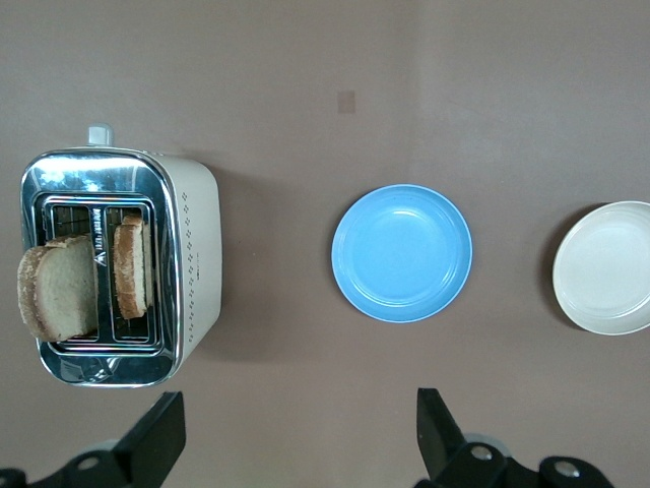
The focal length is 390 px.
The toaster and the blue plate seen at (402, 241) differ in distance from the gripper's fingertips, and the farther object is the blue plate.
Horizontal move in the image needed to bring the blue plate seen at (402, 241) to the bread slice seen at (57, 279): left.
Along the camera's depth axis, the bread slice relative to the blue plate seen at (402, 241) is closer.
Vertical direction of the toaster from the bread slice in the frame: up
